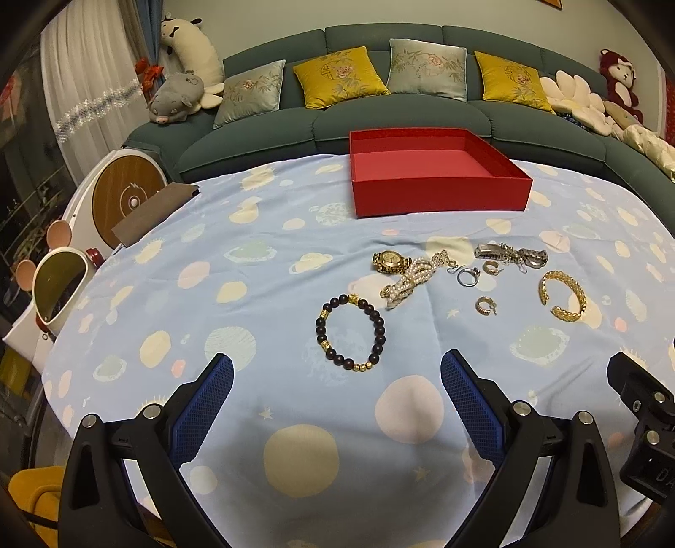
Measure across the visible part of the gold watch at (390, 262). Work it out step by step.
Physical size ~ 3.4 cm
Edges: (373, 258), (408, 267)
Apparent size = sqrt((408 - 373)**2 + (267 - 258)**2) = 36 px
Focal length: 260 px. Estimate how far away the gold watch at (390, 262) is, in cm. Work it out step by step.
Distance from the camera = focal length * physical size / apparent size = 260 * 3.4 / 36 = 24.6 cm
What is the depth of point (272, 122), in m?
0.953
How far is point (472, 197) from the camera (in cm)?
27.5
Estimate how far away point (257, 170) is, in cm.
48.2
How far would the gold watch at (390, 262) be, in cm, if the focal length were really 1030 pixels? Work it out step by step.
Distance from the camera = focal length * physical size / apparent size = 1030 * 3.4 / 36 = 97.3 cm
